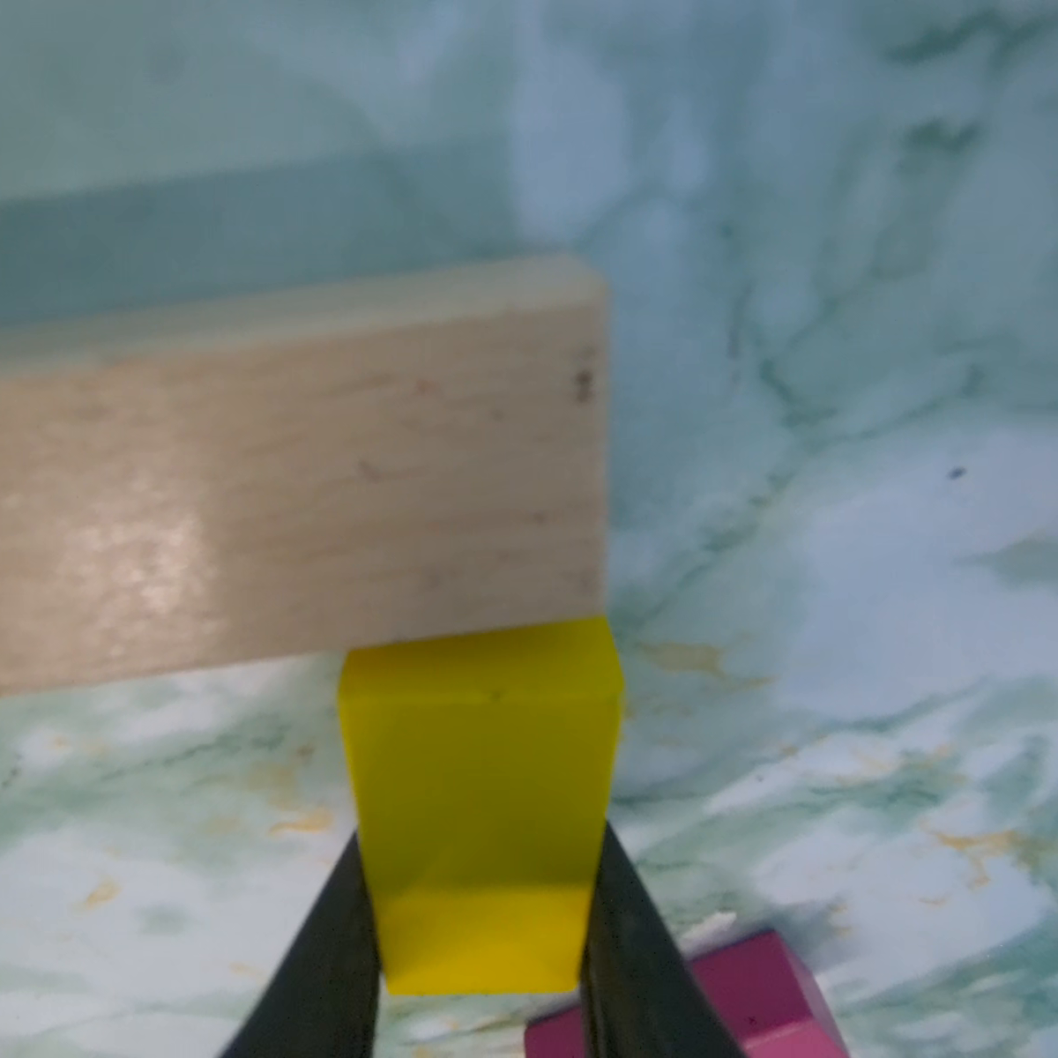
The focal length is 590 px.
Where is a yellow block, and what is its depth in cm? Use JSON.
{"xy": [482, 778], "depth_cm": 6.7}
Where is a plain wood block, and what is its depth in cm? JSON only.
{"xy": [219, 495], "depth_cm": 5.0}
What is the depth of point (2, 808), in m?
0.087
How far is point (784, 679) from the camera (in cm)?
8.5
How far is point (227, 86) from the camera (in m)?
0.047
